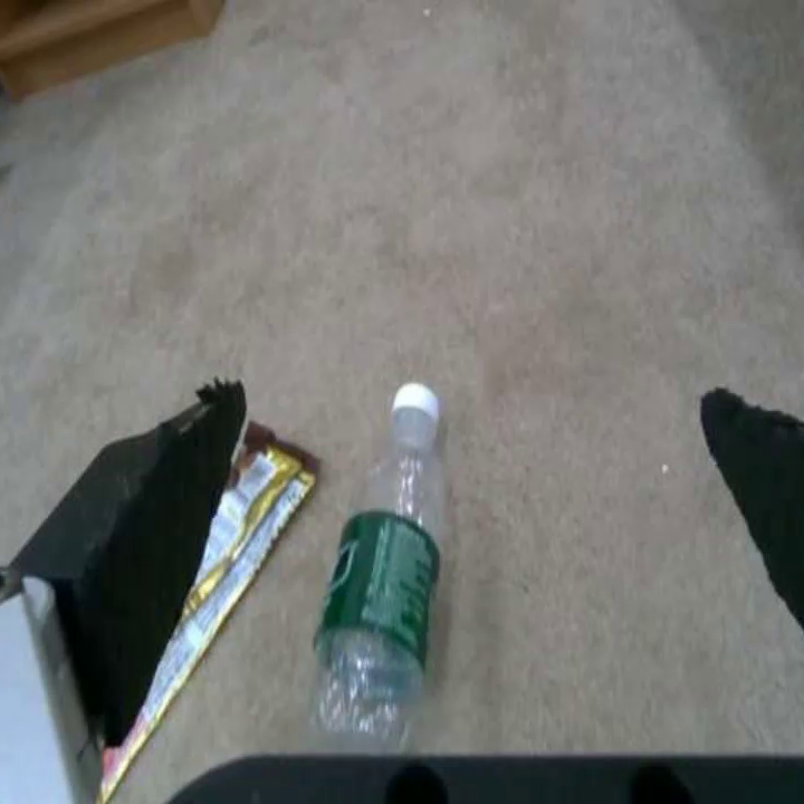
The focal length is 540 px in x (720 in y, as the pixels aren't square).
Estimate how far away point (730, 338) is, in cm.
36.9
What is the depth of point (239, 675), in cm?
33.1
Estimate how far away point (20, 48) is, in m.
0.94
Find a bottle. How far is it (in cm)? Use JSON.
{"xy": [376, 606], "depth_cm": 26.4}
